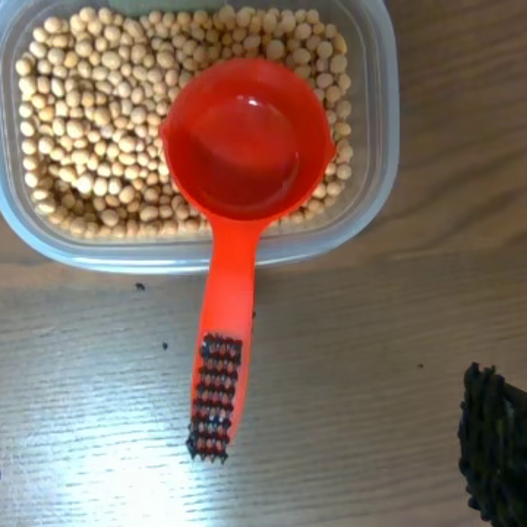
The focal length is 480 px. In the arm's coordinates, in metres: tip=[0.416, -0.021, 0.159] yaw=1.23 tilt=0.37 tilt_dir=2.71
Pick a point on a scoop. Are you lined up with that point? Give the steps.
Scoop: pixel (249, 151)
Where the gripper would land: (200, 336)
Gap right in the picture ≈ 0.020 m
Gap up in the picture ≈ 0.073 m
Picture right, in the arm's axes = (cos(yaw), sin(yaw)) = (cos(1.23), sin(1.23)) = (0.334, 0.942)
Picture up, in the arm's axes = (-sin(yaw), cos(yaw)) = (-0.942, 0.334)
Move = gap right · picture right + gap up · picture up = 0.020 · (0.334, 0.942) + 0.073 · (-0.942, 0.334) = (-0.062, 0.043) m
New position = tip + move = (0.416, -0.021) + (-0.062, 0.043) = (0.354, 0.022) m
Length of the move = √((-0.062)² + 0.043²) = 0.075 m
Lined up (within 0.02 m)? 0.075 ≥ 0.02, so no
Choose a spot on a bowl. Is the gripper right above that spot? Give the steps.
Bowl: pixel (292, 242)
Where the gripper would land: (200, 336)
Gap right in the picture ≈ 0.038 m
Gap up in the picture ≈ 0.036 m
Picture right, in the arm's axes = (cos(yaw), sin(yaw)) = (cos(1.23), sin(1.23)) = (0.334, 0.942)
Picture up, in the arm's axes = (-sin(yaw), cos(yaw)) = (-0.942, 0.334)
Move = gap right · picture right + gap up · picture up = 0.038 · (0.334, 0.942) + 0.036 · (-0.942, 0.334) = (-0.021, 0.048) m
New position = tip + move = (0.416, -0.021) + (-0.021, 0.048) = (0.395, 0.027) m
Length of the move = √((-0.021)² + 0.048²) = 0.052 m
Lined up (within 0.02 m)? 0.052 ≥ 0.02, so no
